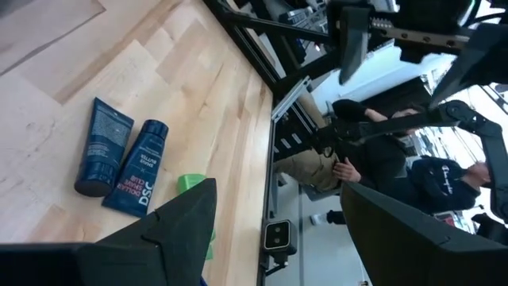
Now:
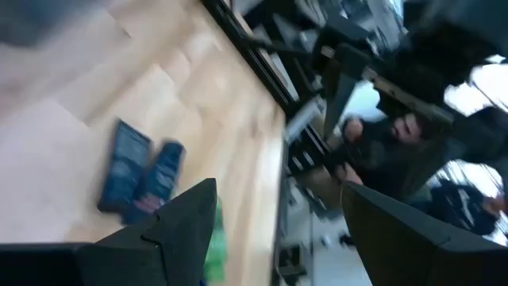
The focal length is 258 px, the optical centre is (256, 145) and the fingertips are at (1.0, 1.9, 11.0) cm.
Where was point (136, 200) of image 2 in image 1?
[118, 182]
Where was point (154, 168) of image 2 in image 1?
[136, 150]
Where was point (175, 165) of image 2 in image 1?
[159, 146]
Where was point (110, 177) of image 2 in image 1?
[89, 158]
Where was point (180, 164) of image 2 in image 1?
[164, 146]
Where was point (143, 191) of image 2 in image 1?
[125, 173]
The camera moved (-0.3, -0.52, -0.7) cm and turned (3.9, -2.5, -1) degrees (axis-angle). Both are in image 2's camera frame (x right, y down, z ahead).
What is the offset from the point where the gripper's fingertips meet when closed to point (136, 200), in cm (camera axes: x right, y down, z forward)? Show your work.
Same point in image 1: (118, 182)
Lens distortion: small
With the camera's turn undone = (118, 182) rotated by (-3.9, 2.5, 1) degrees = (130, 197)
Disparity in x = 130 - 136 = -6 px, too small to triangulate
Depth by eye ≈ 25.2 cm
Right of the camera = (x - centre x) · depth / focal length = (136 - 256) · 25.2 / 258 = -11.7 cm
Down from the camera = (y - centre y) · depth / focal length = (200 - 145) · 25.2 / 258 = 5.4 cm
Offset = (right, down, depth) - fingertips = (-11.7, 5.4, 25.2) - (1.0, 1.9, 11.0) = (-12.7, 3.5, 14.2) cm
Between the fingers? no
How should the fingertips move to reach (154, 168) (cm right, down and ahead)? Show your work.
Same point in image 1: (136, 150)
Lens distortion: small
With the camera's turn undone = (136, 150) rotated by (-3.9, 2.5, 1) degrees = (149, 165)
Disparity in x = 149 - 154 = -5 px, too small to triangulate
Depth by eye ≈ 27.4 cm
Right of the camera = (x - centre x) · depth / focal length = (154 - 256) · 27.4 / 258 = -10.8 cm
Down from the camera = (y - centre y) · depth / focal length = (168 - 145) · 27.4 / 258 = 2.4 cm
Offset = (right, down, depth) - fingertips = (-10.8, 2.4, 27.4) - (1.0, 1.9, 11.0) = (-11.8, 0.5, 16.4) cm
Between the fingers? no
